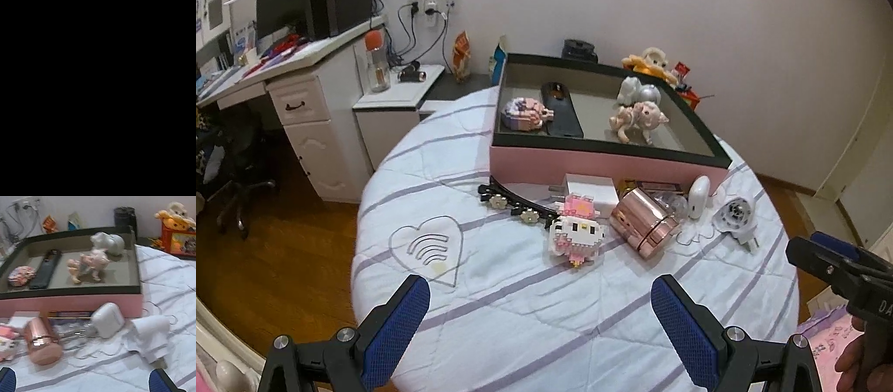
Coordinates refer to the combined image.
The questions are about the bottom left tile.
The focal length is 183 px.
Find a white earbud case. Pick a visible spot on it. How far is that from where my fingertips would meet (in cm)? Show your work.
Where the fingertips would meet: pixel (82, 371), depth ≈ 12.9 cm
White earbud case: pixel (108, 320), depth ≈ 24.1 cm
Forward = object depth − fingertip depth = 24.1 − 12.9 = 11.2 cm
Right of the fingertips ≈ 3.6 cm
Down from the fingertips ≈ -3.8 cm
Distance = √(forward² + right² + down²) = √(11.2² + 3.6² + (-3.8)²) = 12.4 cm
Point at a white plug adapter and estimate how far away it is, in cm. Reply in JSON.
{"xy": [152, 339], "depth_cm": 19.9}
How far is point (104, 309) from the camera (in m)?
0.241
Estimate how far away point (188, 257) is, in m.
0.867
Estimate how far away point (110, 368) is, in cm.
22.2
